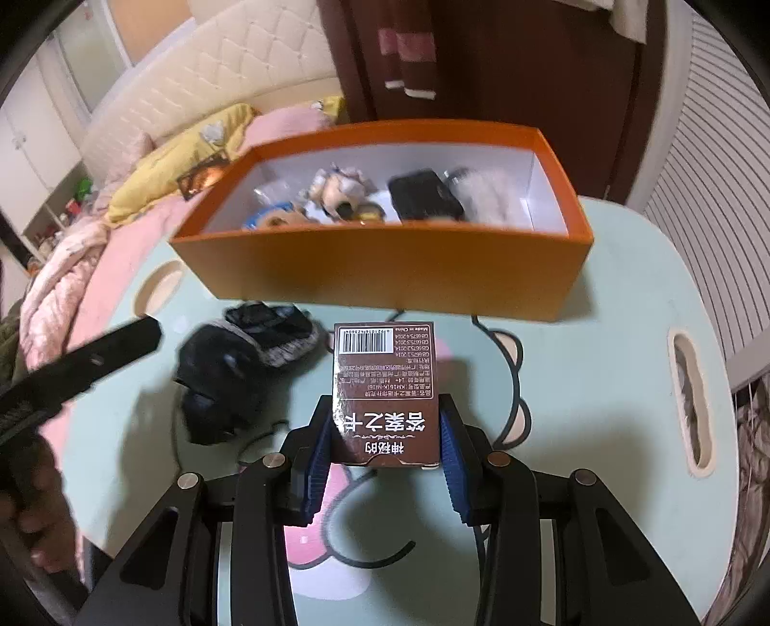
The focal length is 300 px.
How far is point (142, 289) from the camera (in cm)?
23.9
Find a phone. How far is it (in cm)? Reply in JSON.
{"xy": [418, 194], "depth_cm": 18.8}
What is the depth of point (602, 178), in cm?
57.0
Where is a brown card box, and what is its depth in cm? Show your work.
Location: (386, 396)
Opposite edges: (384, 323), (386, 466)
Span in the image = √((386 - 384)² + (466 - 323)²) = 143 px
Real span ≈ 5.3 cm
Depth = focal length · real span / span in the image = 300 · 5.3 / 143 = 11.1 cm
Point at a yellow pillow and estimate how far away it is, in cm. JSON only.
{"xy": [153, 179], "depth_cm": 54.3}
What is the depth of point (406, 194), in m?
0.191
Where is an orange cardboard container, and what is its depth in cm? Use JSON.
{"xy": [522, 272], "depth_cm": 12.5}
